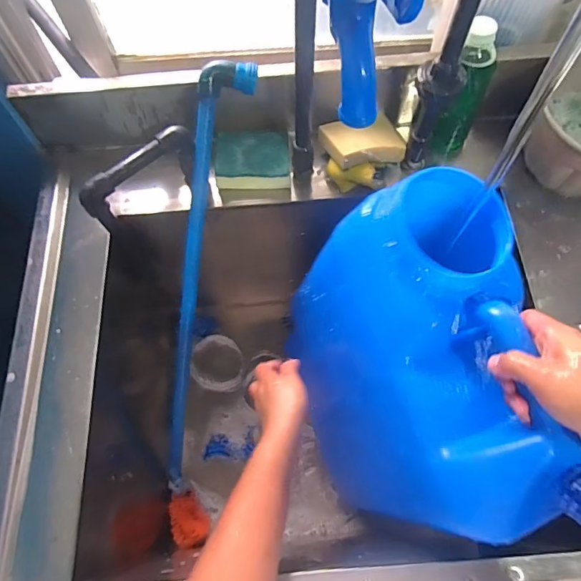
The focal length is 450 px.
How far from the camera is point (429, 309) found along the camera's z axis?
39.8 cm

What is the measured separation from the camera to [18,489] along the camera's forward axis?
46.5 centimetres

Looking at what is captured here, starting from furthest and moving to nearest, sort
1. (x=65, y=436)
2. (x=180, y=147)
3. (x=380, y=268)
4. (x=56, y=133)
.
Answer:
(x=56, y=133)
(x=180, y=147)
(x=65, y=436)
(x=380, y=268)

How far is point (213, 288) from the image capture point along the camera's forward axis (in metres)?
0.864

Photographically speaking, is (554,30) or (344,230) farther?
(554,30)

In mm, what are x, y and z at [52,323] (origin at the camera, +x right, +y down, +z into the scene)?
(-281, 39, 536)

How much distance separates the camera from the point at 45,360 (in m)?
0.517

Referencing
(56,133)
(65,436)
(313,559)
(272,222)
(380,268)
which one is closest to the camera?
(380,268)

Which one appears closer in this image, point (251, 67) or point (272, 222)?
point (251, 67)

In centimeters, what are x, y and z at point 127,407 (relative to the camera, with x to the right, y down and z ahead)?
(-24.6, 17.6, 68.1)

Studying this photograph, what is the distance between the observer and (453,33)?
43.7cm

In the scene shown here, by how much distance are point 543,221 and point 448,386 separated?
0.300 metres

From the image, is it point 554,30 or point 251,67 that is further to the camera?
point 554,30

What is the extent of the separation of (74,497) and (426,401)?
36.2cm

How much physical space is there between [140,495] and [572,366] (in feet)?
1.977

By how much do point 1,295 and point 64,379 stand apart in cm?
30.0

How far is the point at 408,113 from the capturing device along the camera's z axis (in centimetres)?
62.6

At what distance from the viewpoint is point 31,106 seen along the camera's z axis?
571mm

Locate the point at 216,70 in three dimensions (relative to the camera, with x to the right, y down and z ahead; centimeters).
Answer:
(-8.5, -25.2, 51.9)

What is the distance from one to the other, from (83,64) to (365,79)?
1.883 ft

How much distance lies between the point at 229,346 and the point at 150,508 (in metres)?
0.294

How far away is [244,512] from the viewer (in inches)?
15.27

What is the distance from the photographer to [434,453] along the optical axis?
1.281 ft
